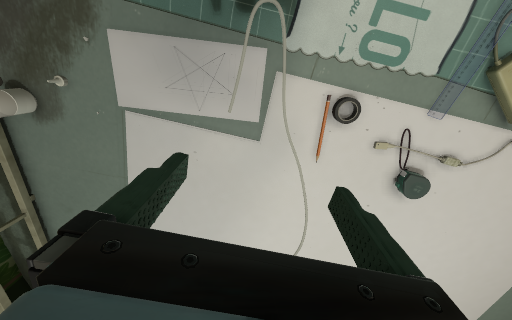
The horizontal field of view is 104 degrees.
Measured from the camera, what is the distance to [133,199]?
0.290 ft

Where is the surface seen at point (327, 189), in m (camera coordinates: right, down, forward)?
(0.193, 0.079, 0.541)

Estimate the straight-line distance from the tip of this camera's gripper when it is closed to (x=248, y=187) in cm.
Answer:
39.9

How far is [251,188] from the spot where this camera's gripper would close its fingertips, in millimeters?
400

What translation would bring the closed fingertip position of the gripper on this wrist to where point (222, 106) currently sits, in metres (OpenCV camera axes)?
(-0.081, -0.140, 0.312)

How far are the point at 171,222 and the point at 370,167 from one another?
0.576 m

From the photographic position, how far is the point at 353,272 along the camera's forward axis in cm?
6.3

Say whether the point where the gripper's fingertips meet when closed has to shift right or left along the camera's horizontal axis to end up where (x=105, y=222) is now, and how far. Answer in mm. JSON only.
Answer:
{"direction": "left", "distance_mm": 49}

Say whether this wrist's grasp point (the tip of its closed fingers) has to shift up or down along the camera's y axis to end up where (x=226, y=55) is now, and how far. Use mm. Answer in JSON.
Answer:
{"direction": "up", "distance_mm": 236}

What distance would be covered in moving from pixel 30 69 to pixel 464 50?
926 mm

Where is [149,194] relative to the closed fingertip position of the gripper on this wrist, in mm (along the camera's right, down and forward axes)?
(-55, 0, -57)

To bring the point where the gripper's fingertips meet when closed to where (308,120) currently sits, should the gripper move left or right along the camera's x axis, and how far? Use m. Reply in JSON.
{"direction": "right", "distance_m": 0.119}

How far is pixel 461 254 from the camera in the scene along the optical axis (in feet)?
2.025

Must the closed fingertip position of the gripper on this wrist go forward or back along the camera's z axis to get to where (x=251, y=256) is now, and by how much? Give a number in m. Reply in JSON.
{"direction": "back", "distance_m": 0.092}

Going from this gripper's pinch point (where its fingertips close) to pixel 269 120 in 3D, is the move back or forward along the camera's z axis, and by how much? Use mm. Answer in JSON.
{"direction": "forward", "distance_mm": 321}

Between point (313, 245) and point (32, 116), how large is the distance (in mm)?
820

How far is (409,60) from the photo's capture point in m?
0.418

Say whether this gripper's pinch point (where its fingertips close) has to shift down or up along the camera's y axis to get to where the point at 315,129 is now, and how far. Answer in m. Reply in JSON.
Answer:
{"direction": "up", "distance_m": 0.089}

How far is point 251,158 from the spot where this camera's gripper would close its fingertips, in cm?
36.1

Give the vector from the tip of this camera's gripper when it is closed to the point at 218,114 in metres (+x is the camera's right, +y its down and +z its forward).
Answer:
(-0.092, -0.123, 0.319)
